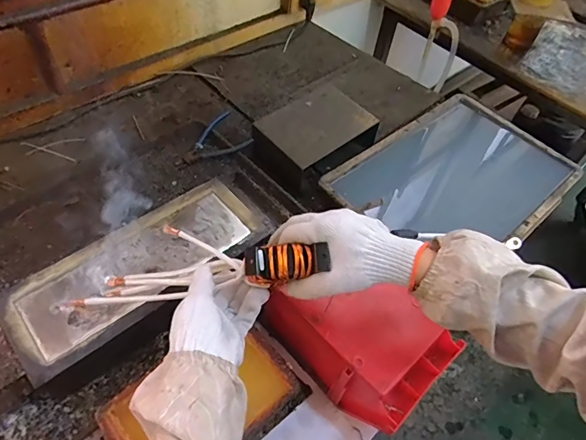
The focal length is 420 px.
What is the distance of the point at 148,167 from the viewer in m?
0.78

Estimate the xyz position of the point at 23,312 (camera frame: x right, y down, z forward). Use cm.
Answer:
(-32.7, 11.3, 50.6)

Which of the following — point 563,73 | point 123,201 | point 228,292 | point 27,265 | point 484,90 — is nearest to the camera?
point 228,292

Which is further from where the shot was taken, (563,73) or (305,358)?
(563,73)

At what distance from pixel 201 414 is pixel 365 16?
1309mm

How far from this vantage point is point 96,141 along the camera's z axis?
1.942 ft

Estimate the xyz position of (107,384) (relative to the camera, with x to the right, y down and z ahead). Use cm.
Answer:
(-24.1, 21.4, 54.1)

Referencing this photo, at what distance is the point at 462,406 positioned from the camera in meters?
1.30

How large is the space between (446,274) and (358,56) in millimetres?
844

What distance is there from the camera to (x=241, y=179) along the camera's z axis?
681 millimetres

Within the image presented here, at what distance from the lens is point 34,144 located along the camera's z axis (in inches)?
31.49

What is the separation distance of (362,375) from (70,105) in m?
0.80

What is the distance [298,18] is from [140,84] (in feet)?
1.52

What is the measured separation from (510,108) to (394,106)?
115.3 centimetres

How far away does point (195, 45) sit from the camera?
3.316 feet

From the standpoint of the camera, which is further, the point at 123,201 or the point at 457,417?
the point at 457,417

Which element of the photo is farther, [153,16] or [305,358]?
[153,16]

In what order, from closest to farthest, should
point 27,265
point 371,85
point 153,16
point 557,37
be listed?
1. point 27,265
2. point 153,16
3. point 371,85
4. point 557,37

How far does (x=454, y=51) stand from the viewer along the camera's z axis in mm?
1214

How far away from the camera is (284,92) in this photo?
97.7cm

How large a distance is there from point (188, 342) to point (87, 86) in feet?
2.42

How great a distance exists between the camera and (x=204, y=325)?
389mm

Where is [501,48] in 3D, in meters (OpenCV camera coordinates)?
(0.604, -0.495, 1.205)
